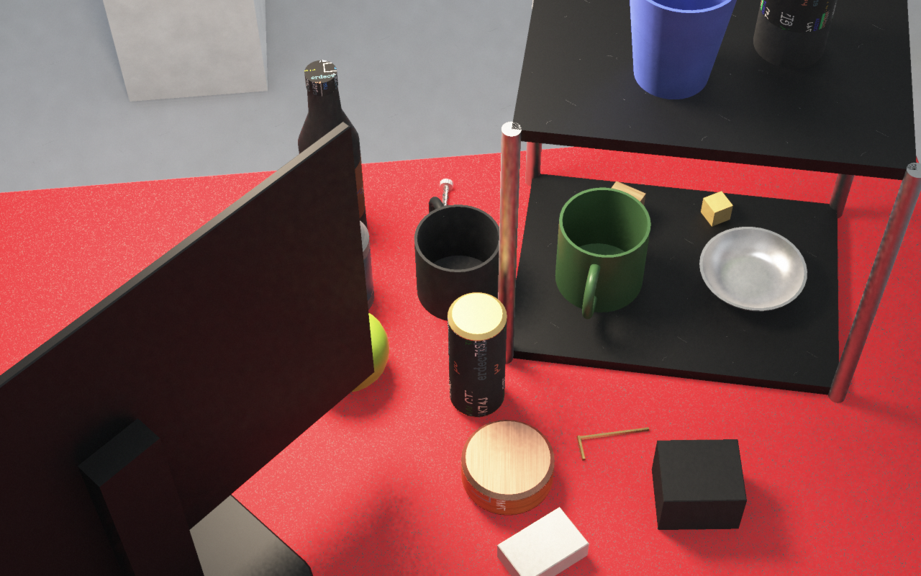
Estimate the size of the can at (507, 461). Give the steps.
True span ≈ 8.8 cm
Edges: (507, 420), (507, 515)
Span in pixels = 515 - 420 = 95 px
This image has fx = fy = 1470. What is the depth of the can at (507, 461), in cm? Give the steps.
Distance from the camera = focal length * true span / span in pixels = 1470 * 8.8 / 95 = 136.2 cm
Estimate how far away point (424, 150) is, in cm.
286.6
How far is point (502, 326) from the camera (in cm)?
130.0
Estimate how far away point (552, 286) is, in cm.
147.6
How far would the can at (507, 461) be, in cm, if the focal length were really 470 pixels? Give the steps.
Distance from the camera = focal length * true span / span in pixels = 470 * 8.8 / 95 = 43.5 cm
